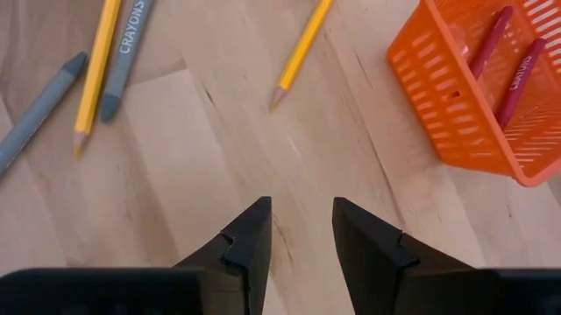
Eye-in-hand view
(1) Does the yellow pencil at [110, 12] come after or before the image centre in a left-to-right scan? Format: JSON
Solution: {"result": "before"}
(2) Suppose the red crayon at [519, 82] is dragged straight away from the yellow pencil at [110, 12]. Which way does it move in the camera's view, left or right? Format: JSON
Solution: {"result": "right"}
